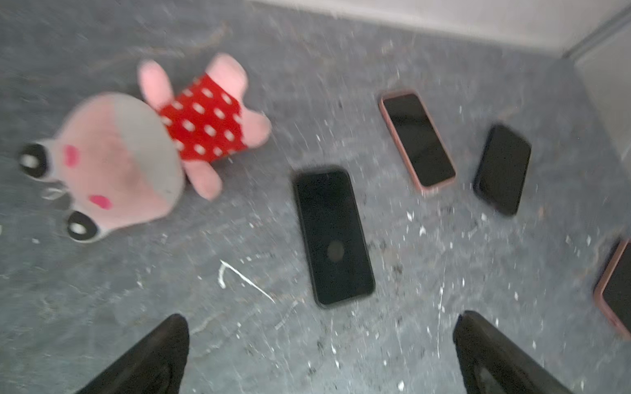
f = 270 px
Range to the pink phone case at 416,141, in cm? 39.2 centimeters.
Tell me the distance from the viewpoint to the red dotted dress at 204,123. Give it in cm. 26.9 centimeters.
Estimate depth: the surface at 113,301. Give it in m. 0.266 meters.
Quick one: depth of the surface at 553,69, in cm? 53.6 centimeters.
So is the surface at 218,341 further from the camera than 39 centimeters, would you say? No.
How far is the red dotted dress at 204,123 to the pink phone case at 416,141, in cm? 28.5 centimeters.
